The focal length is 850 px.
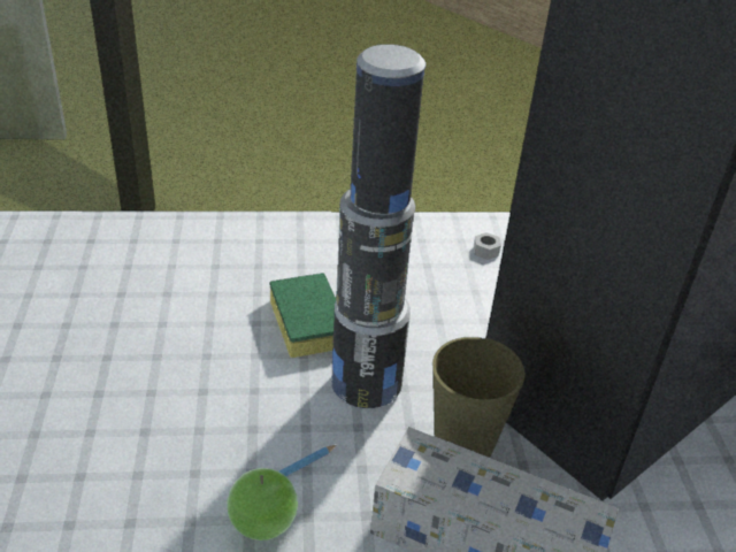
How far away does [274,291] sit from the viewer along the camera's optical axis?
954 mm

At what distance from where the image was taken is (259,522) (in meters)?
0.706

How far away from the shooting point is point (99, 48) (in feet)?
6.858

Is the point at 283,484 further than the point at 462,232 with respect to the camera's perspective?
No

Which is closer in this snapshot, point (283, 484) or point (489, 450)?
point (283, 484)

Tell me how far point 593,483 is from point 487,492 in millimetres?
140

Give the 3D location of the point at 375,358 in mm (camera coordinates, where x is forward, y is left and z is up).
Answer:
(815, -7, -79)

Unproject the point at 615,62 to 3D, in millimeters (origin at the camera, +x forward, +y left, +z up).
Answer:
(602, -175, 151)

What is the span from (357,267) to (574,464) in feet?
0.916

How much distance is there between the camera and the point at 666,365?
69.2cm

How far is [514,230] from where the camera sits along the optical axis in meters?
0.746

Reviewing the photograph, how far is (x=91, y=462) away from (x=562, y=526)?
42.9cm

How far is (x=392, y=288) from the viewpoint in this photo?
2.528 feet

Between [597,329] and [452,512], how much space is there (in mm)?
193

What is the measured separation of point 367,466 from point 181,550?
18.6 cm

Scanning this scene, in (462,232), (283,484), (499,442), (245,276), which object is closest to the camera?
(283,484)

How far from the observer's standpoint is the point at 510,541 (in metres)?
0.672

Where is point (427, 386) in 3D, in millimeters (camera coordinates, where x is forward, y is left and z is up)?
(893, -62, -116)

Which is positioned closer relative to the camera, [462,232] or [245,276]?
[245,276]

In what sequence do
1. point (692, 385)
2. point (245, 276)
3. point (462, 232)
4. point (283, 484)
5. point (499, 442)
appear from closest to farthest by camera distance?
point (283, 484), point (692, 385), point (499, 442), point (245, 276), point (462, 232)

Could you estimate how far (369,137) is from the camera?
0.678 meters

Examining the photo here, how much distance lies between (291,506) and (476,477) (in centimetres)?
15.8

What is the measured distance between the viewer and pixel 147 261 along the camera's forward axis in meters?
1.031
